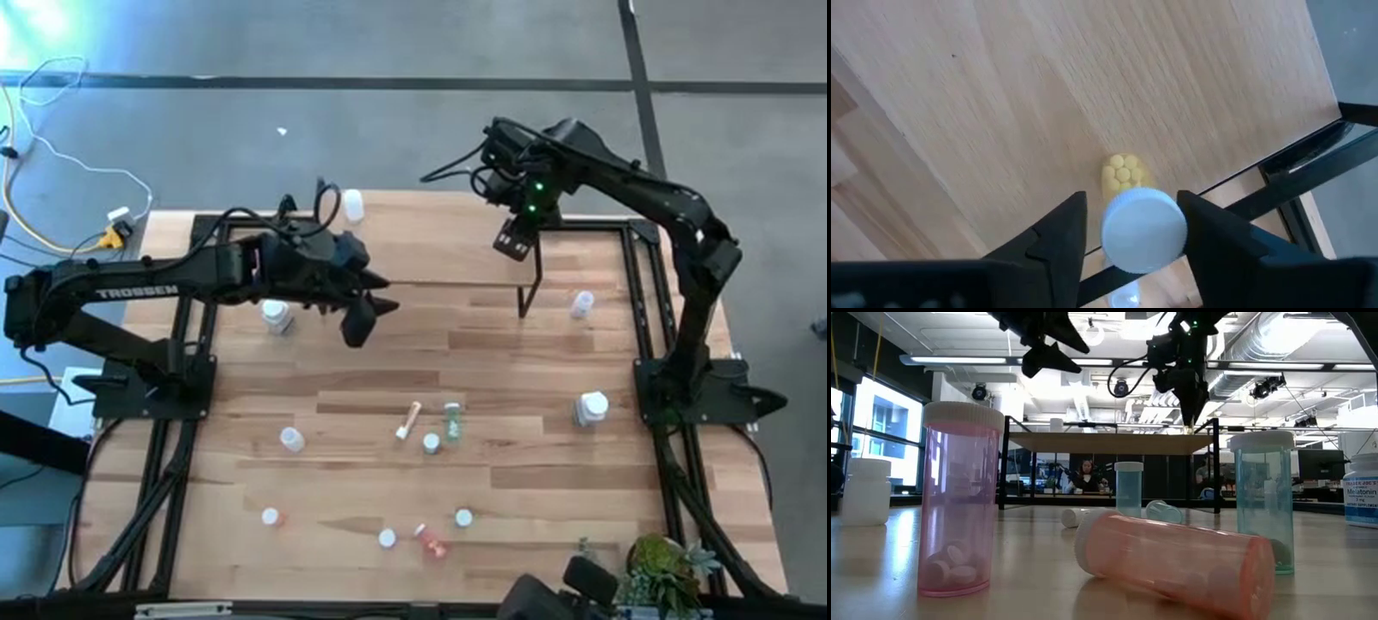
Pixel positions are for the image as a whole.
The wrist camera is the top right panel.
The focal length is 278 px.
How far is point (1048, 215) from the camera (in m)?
0.082
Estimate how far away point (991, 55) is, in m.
0.125
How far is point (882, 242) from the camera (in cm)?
29.9
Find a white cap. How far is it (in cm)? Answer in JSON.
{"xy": [1143, 230], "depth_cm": 8.3}
